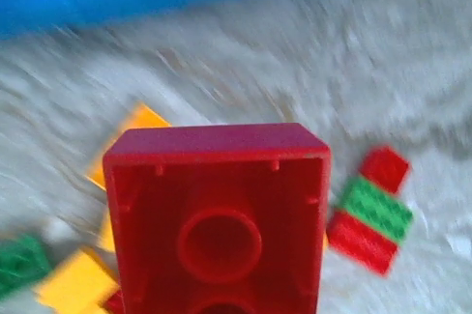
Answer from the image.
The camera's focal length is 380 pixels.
how wide would u say the green brick at (364, 200) is
1.2 inches
Estimate how far from the lens the green brick at (364, 200) is.
12.4 inches
